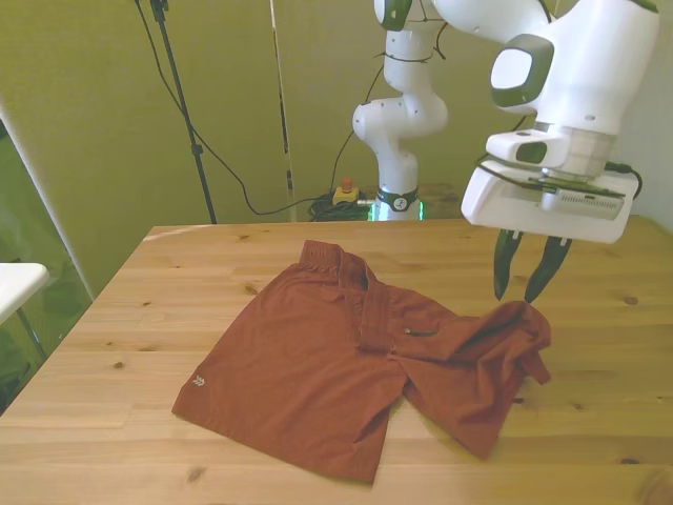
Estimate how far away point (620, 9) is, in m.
0.394
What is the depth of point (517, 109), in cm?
51.5
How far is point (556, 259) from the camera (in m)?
0.516
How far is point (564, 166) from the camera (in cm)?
44.3
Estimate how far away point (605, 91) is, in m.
0.412
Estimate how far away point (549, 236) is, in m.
0.519
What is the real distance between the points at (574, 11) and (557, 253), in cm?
26.9
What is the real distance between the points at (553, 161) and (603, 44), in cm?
11.6
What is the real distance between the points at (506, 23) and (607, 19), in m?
0.255
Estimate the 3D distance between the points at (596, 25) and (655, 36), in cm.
5.7
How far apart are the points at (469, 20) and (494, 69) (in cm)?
16.8
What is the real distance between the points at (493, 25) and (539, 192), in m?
0.316
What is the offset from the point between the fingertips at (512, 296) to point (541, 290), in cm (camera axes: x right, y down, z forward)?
3.1, -0.8, -1.4
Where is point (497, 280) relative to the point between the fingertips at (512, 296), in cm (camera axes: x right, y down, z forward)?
-2.6, -2.2, -1.5
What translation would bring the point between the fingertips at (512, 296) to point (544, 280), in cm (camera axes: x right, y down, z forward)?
3.2, -2.2, -2.0
